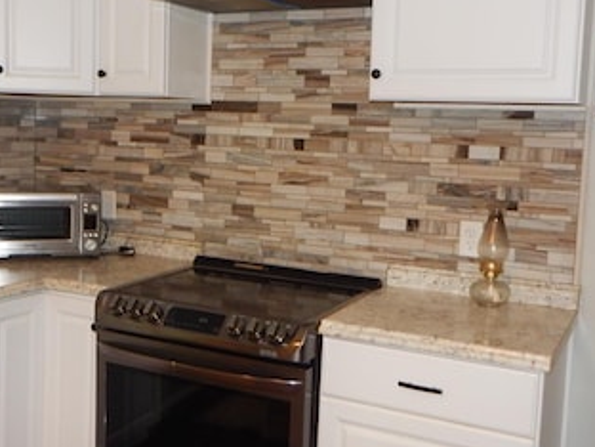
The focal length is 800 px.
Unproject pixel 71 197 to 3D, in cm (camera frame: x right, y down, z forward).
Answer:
(-85, -10, 293)

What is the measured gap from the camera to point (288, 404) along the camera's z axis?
87.4 inches

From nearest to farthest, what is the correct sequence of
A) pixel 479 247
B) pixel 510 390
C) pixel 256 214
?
pixel 510 390
pixel 479 247
pixel 256 214

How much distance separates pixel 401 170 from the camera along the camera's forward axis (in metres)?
2.73

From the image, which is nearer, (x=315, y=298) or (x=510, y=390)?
(x=510, y=390)

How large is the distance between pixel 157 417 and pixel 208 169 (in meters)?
1.01

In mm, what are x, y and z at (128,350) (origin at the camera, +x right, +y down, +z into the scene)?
(-519, 389, 2414)

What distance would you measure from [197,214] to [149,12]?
795 mm

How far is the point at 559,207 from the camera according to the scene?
2545mm

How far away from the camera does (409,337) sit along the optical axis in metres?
2.14

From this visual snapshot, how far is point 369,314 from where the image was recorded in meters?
2.33

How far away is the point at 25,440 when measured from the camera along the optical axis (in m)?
2.65

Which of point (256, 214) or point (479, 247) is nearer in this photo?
point (479, 247)

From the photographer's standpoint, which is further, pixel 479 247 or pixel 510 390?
pixel 479 247

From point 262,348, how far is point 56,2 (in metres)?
1.45

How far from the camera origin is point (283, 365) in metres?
2.20

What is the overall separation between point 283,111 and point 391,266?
2.20 ft

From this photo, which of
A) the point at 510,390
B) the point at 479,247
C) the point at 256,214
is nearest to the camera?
the point at 510,390

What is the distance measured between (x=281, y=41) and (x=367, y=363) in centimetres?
123

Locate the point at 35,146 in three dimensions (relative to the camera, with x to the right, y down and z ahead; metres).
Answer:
(-1.13, -0.33, 3.34)

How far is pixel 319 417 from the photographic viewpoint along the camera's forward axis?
2.26m

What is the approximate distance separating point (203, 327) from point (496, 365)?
2.63 feet

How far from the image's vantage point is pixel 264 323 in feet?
7.31
